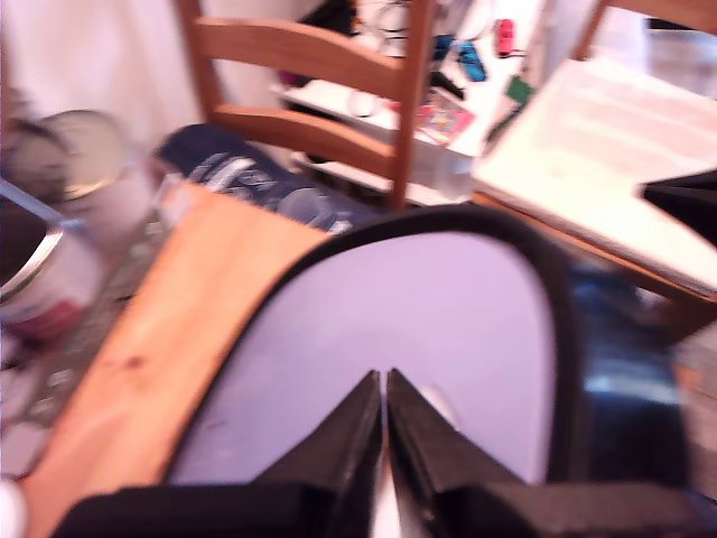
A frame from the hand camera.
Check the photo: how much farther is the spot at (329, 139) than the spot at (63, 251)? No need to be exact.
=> Depth difference is 384 mm.
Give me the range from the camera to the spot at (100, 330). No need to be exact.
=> Somewhere near 470 mm.
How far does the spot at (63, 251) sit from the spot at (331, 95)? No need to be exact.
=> About 902 mm, straight-line.
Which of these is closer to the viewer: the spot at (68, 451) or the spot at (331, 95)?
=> The spot at (68, 451).
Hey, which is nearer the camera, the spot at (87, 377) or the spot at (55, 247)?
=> The spot at (55, 247) is in front.
